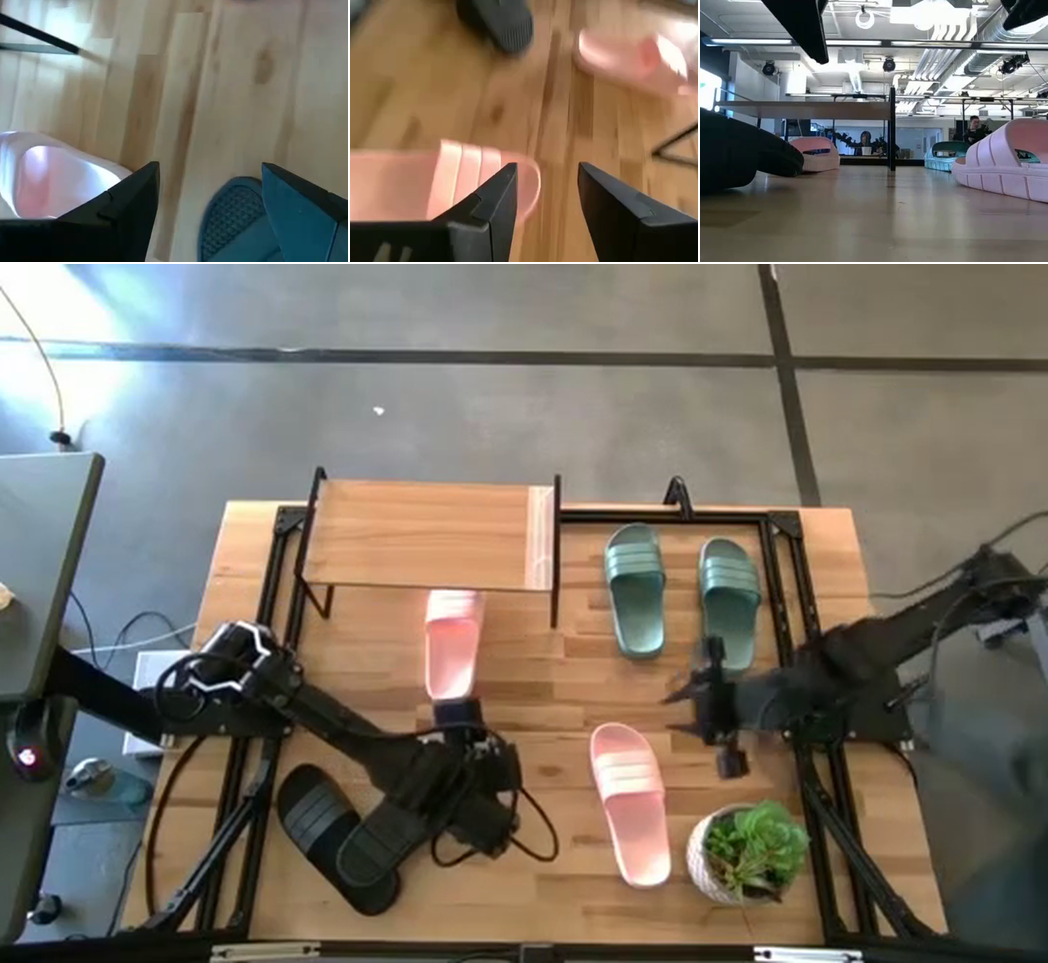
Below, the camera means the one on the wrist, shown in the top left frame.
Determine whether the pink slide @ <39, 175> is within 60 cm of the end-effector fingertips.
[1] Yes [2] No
1
